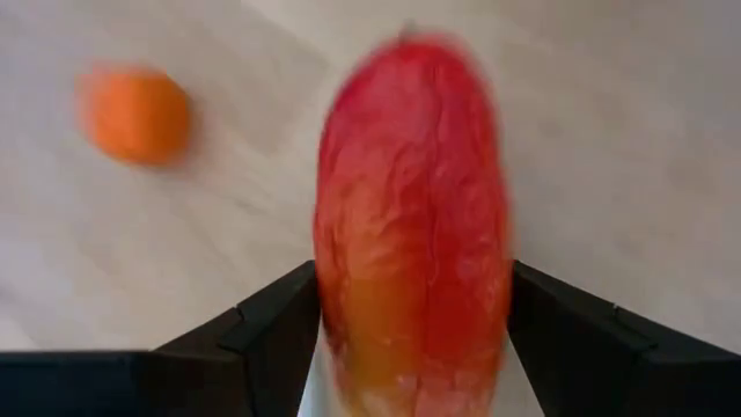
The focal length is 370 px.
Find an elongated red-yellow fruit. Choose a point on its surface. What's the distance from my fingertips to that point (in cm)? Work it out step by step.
Where the fingertips would meet: at (408, 273), depth ≈ 10.9 cm
Elongated red-yellow fruit: at (412, 226), depth ≈ 7.9 cm
Ahead = object depth − fingertip depth = 7.9 − 10.9 = -3.0 cm
Right of the fingertips ≈ -0.2 cm
Down from the fingertips ≈ -1.5 cm
Distance = √(ahead² + right² + down²) = √((-3.0)² + (-0.2)² + (-1.5)²) = 3.4 cm
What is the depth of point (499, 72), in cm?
13.6
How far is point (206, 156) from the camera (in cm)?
16.1
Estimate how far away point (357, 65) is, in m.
0.149
